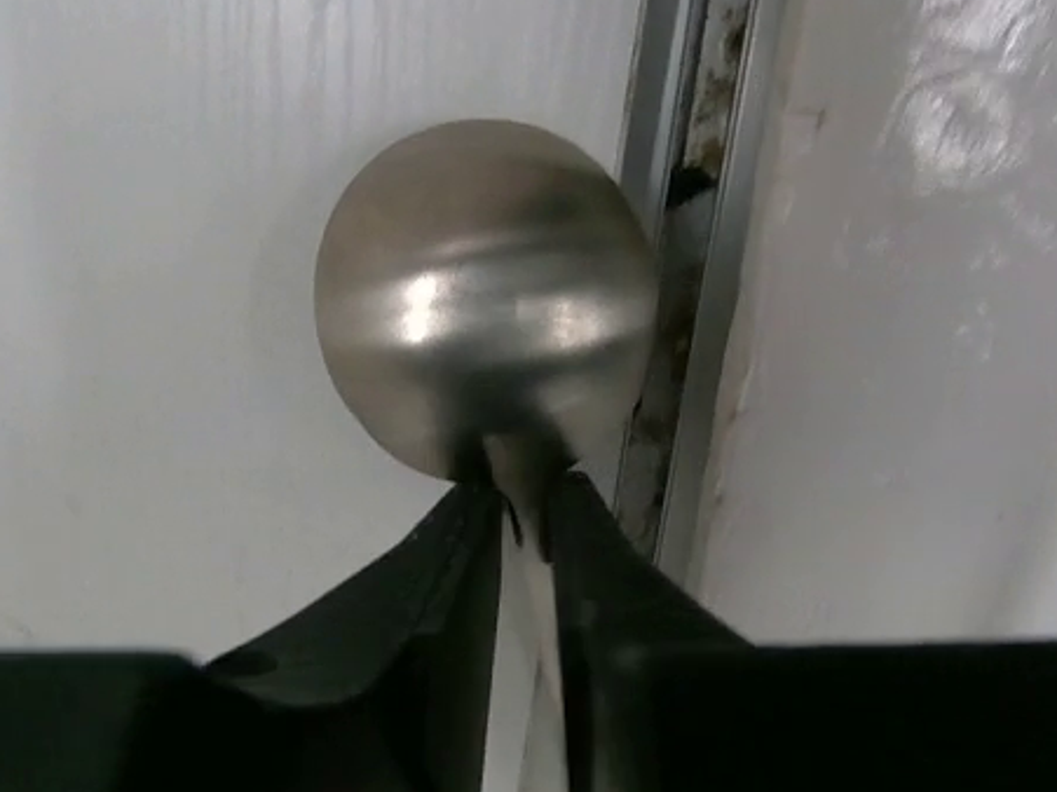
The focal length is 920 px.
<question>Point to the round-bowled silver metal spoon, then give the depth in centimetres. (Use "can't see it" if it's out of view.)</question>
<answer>483,310, 12.4 cm</answer>
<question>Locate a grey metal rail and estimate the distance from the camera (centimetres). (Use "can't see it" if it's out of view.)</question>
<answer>741,169, 13.2 cm</answer>
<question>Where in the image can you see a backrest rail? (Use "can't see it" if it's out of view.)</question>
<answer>can't see it</answer>
